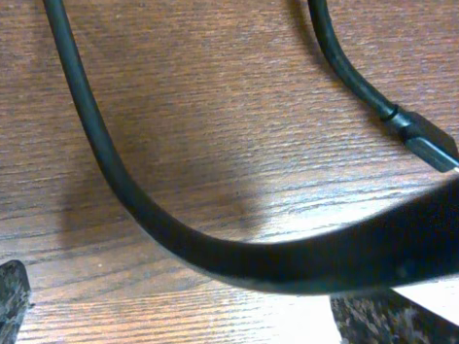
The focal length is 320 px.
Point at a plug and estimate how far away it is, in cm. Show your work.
Pixel: (426, 140)
Edge pixels: (417, 155), (437, 127)
Size in the image = √((437 − 417)² + (155 − 127)²) = 34 px
Actual size ≈ 1.3 cm
Distance = focal length × actual size ÷ size in the image = 320 × 1.3 ÷ 34 = 12.2 cm
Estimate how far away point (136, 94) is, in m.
0.110
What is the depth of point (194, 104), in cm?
11.2
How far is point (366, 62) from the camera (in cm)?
11.7
